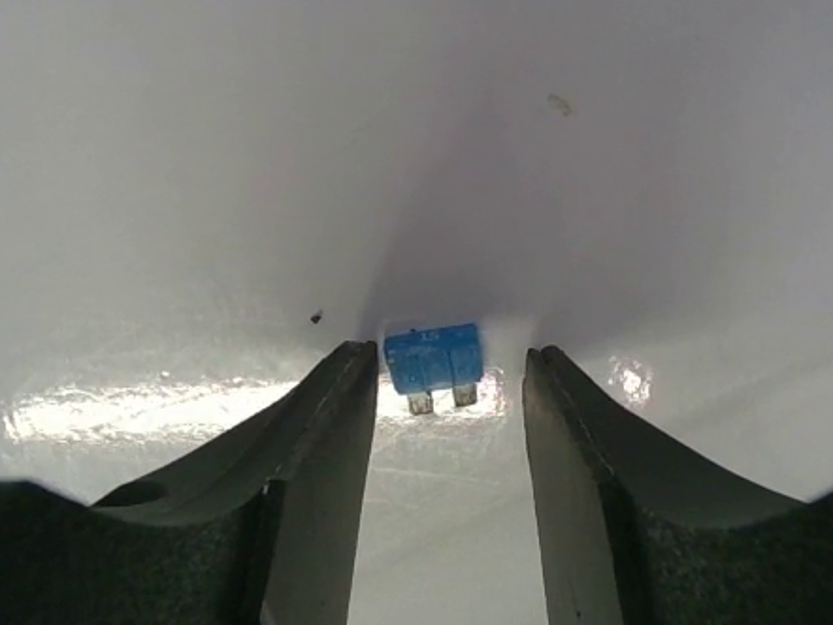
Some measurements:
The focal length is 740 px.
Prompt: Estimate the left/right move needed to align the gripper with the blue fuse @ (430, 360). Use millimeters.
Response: Left: 1mm.

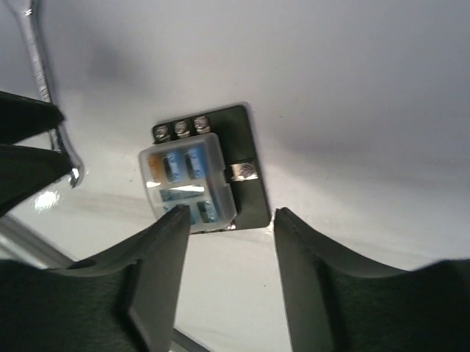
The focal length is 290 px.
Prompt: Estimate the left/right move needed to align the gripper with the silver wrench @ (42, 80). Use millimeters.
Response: Left: 143mm.

